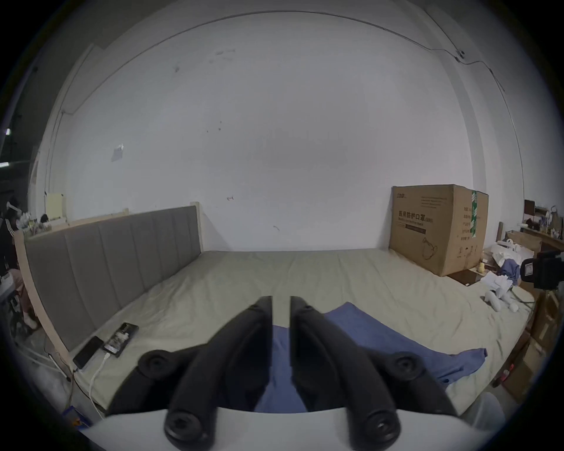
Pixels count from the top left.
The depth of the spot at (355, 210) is 116.8 cm.
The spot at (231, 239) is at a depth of 121.8 cm.
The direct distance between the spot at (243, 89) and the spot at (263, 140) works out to 51.6 cm.
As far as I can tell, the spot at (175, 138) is 108.8 cm from the camera.
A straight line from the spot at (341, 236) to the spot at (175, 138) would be 157.7 cm long.
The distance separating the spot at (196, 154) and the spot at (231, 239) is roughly 72.4 cm.
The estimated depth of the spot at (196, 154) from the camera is 111.5 cm.
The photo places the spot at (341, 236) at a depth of 120.0 cm.
